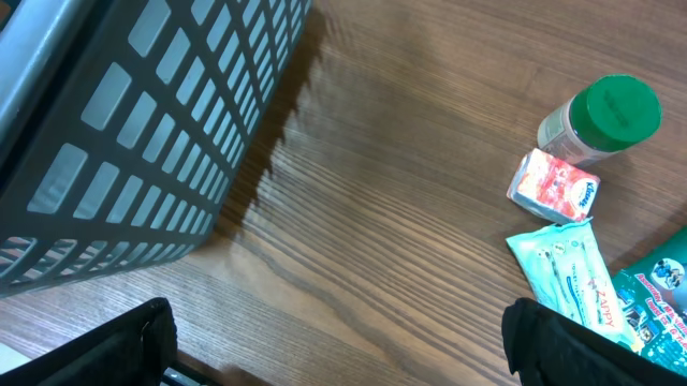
**Question:** Please find the distance between the teal packet at pixel 556,252 and the gripper's fingertips. [cm]
**Answer:** 31.0

